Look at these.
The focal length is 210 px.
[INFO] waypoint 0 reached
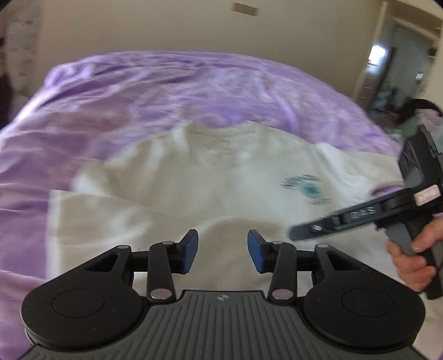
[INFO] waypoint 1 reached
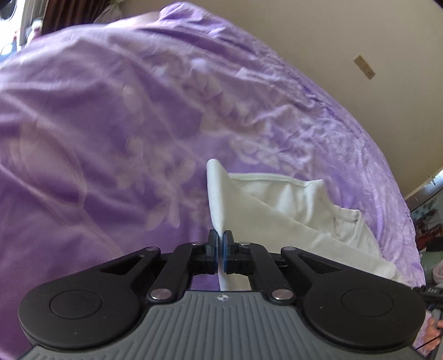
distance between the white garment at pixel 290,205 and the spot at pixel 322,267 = 19.4 cm.
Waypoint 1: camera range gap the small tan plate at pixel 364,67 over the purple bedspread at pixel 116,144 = 109.9 cm.
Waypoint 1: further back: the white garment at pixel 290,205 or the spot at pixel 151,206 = The white garment at pixel 290,205.
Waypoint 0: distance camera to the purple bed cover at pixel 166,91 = 52.7 cm.
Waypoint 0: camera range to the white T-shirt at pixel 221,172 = 35.7 cm.
